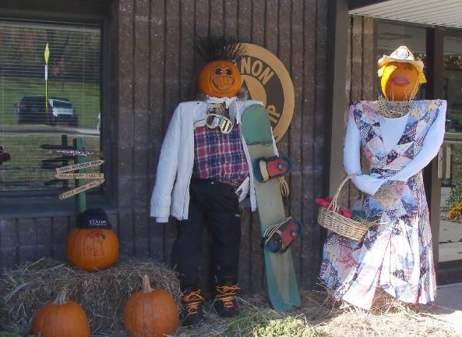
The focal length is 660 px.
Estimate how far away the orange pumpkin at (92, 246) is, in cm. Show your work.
Edge pixels: (65, 249), (119, 249)
Actual size: about 33.4 cm
Apparent size = 119 - 65 = 54 px
Depth = focal length * actual size / apparent size = 660 * 33.4 / 54 = 408.2 cm
